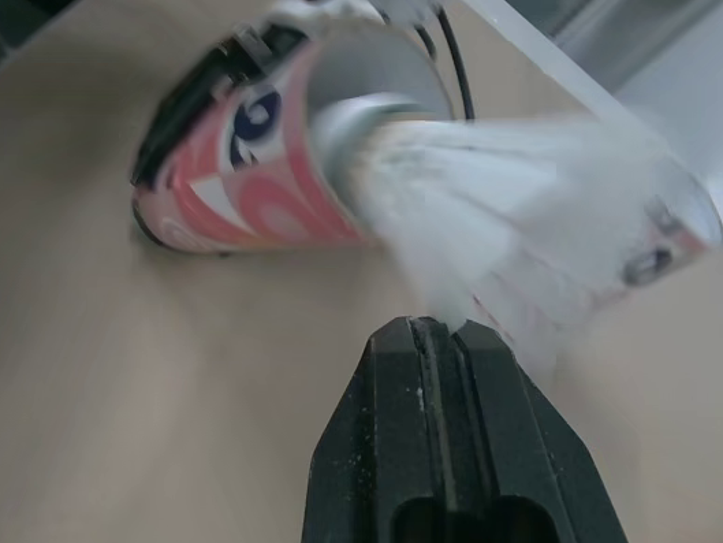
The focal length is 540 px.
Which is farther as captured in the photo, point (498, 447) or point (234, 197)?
point (234, 197)

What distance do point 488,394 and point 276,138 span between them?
4.57 inches

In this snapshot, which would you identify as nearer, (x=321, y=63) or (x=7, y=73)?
(x=321, y=63)

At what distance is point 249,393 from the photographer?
0.792 feet

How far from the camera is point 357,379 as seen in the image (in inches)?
2.97

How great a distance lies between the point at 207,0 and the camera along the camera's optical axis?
35.8 centimetres

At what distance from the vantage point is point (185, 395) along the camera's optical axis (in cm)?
22.5

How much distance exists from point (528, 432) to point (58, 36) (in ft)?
1.030

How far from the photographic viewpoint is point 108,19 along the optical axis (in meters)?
0.305

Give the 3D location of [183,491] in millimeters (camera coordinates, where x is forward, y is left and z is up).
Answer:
(207, 69, -85)

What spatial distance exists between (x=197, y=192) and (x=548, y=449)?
0.170 meters

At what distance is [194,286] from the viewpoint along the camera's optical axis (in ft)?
0.827

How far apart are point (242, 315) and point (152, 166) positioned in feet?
0.258

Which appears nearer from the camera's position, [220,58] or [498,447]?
[498,447]

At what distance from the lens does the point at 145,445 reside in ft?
0.680

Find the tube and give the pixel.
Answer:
[272, 144]

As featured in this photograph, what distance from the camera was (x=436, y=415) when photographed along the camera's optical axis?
0.214 feet

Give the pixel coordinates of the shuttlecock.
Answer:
(491, 227)

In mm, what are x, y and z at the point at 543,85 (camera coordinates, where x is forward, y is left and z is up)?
(637, -219, 224)
